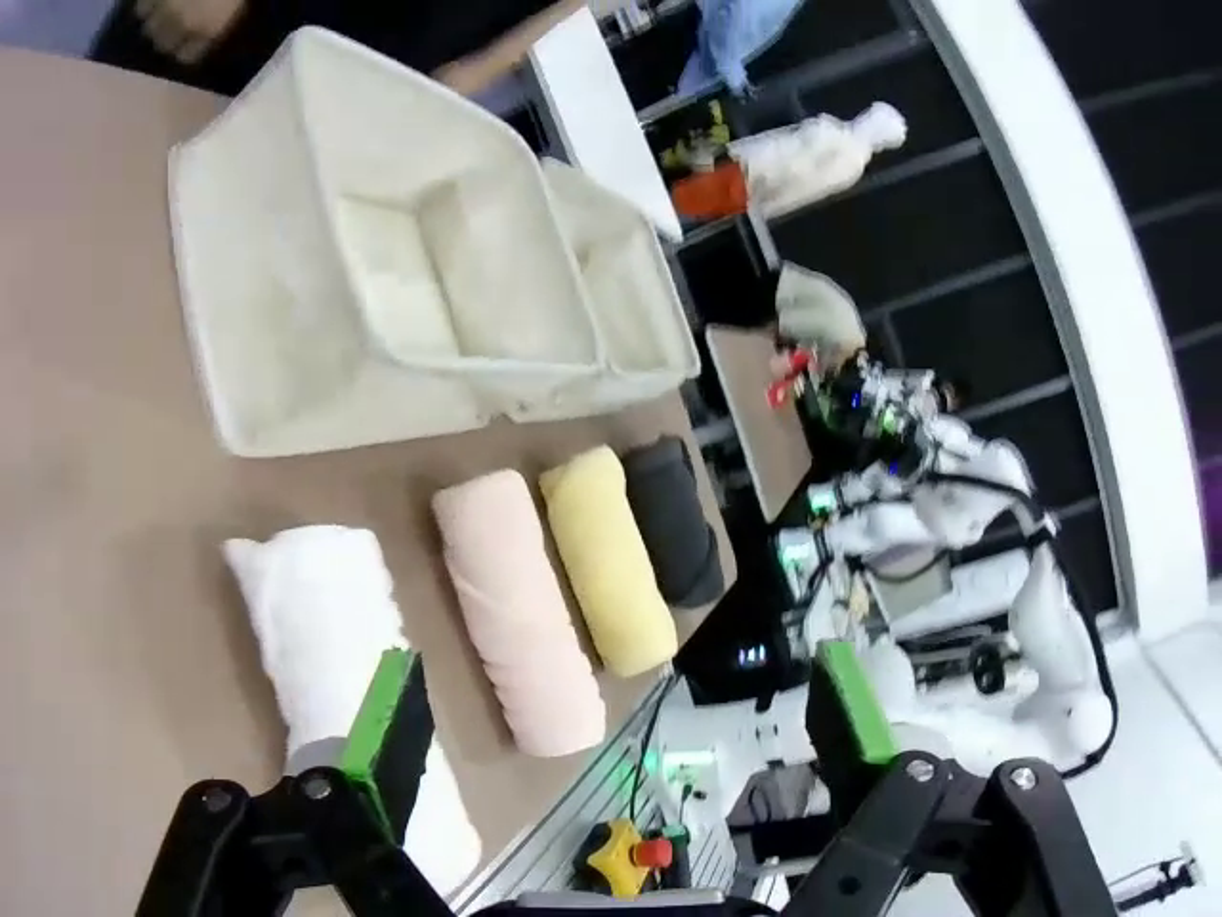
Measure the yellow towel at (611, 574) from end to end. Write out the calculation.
True span ≈ 20.7 cm
Endpoints: (574, 460), (644, 672)
Span in pixels = √((644 - 574)² + (672 - 460)²) = 223 px
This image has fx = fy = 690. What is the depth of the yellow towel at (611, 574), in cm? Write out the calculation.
Depth = focal length × true span / span in pixels = 690 × 20.7 / 223 = 64.0 cm
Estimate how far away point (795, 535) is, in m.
2.064
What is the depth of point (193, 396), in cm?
34.4
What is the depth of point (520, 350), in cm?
56.6
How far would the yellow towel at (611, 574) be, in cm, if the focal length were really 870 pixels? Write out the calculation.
Depth = focal length × true span / span in pixels = 870 × 20.7 / 223 = 80.8 cm
